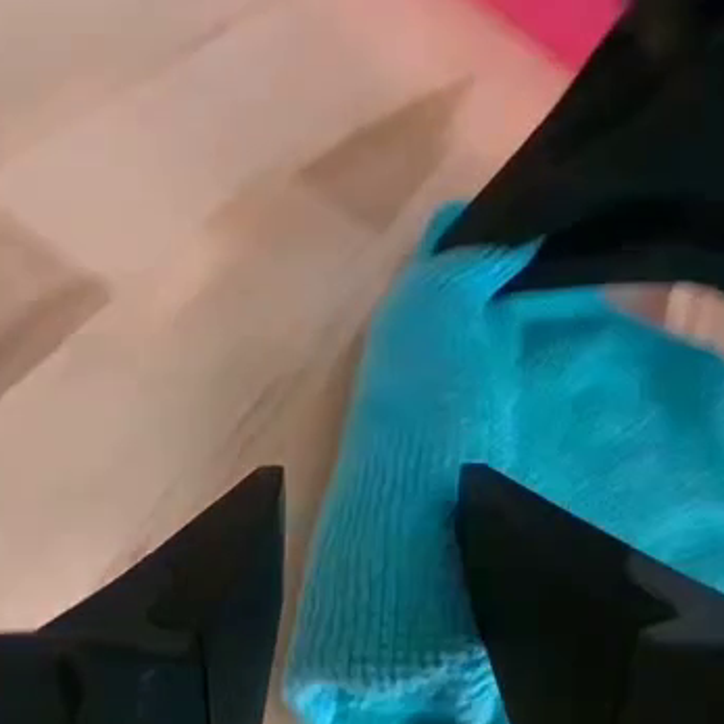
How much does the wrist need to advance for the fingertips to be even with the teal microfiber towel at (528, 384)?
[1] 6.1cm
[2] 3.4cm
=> [1]
